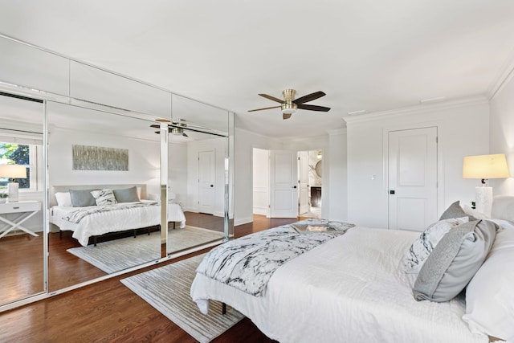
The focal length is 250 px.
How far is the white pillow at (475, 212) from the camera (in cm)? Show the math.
Edges: (460, 205), (491, 219)
Physical size ≈ 29.2 cm
Size in the image = √((491 - 460)² + (219 - 205)²) = 34 px
Depth = focal length · physical size / size in the image = 250 · 29.2 / 34 = 214.7 cm
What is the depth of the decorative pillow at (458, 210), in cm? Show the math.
Edges: (439, 218), (476, 219)
Physical size ≈ 31.5 cm
Size in the image = √((476 - 439)² + (219 - 218)²) = 37 px
Depth = focal length · physical size / size in the image = 250 · 31.5 / 37 = 212.8 cm
